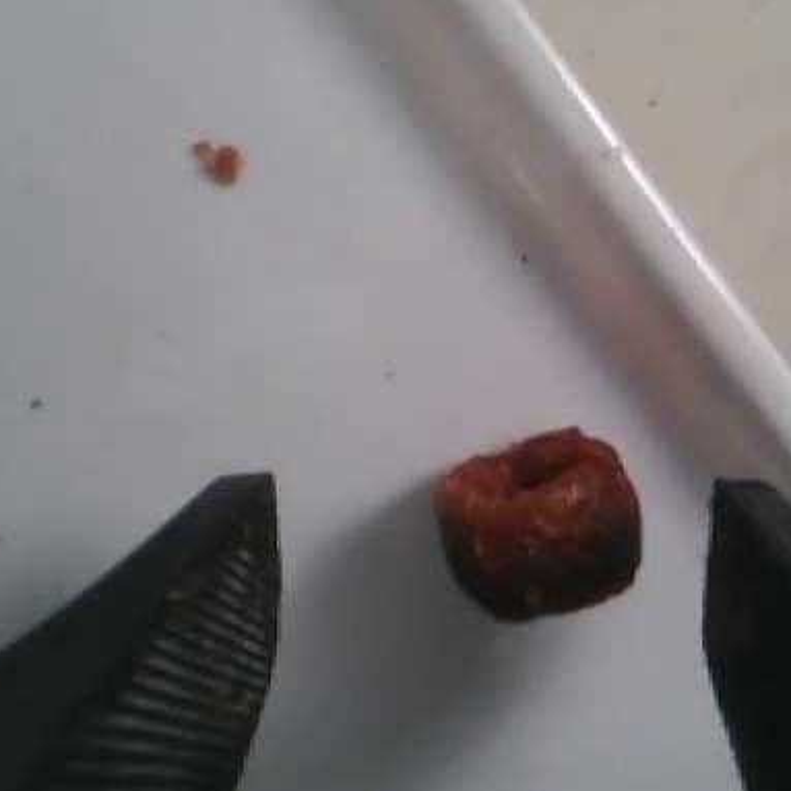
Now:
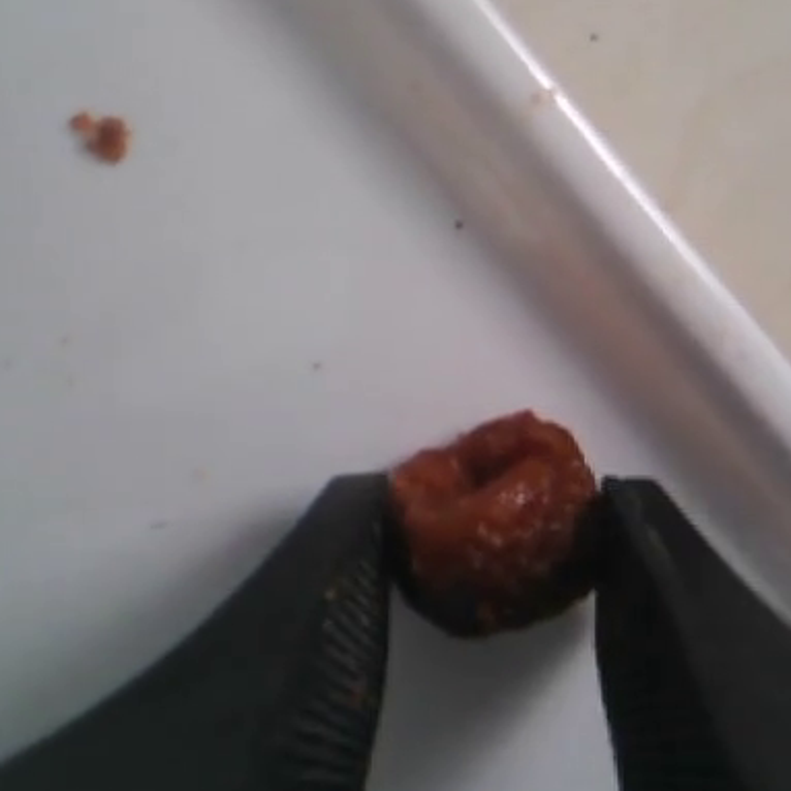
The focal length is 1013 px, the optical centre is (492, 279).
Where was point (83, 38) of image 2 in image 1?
[209, 75]
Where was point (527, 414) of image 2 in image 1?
[575, 430]
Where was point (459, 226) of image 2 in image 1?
[524, 260]
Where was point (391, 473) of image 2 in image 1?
[445, 475]
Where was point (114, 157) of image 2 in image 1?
[227, 181]
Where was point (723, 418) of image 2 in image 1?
[749, 446]
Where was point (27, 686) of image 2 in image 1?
hidden
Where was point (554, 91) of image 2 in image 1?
[620, 149]
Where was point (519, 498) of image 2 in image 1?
[572, 498]
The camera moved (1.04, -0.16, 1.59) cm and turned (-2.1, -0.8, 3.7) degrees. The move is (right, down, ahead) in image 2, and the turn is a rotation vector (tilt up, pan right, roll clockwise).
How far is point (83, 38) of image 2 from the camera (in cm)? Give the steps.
Same point in image 1: (209, 75)
Lens distortion: small
Without the rotation = (209, 75) rotated by (2.1, 0.8, -3.7) degrees = (208, 55)
Disparity in x = 208 − 83 = 125 px
Pixels from centre = 208 − 492 = -284 px
Depth = (focal length × move right − pixels from centre × move ahead) ÷ disparity = (1013 × 1.04 − (-284) × 1.59) ÷ 125 = (1053.52 − (-451.56)) ÷ 125 = 1505.08 ÷ 125 = 12.0 cm
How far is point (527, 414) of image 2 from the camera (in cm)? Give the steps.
Same point in image 1: (575, 430)
Lens distortion: small
Without the rotation = (575, 430) rotated by (2.1, 0.8, -3.7) degrees = (597, 386)
Disparity in x = 597 − 527 = 70 px
Pixels from centre = 597 − 492 = 105 px
Depth = (focal length × move right − pixels from centre × move ahead) ÷ disparity = (1013 × 1.04 − 105 × 1.59) ÷ 70 = (1053.52 − 166.95) ÷ 70 = 886.57 ÷ 70 = 12.7 cm
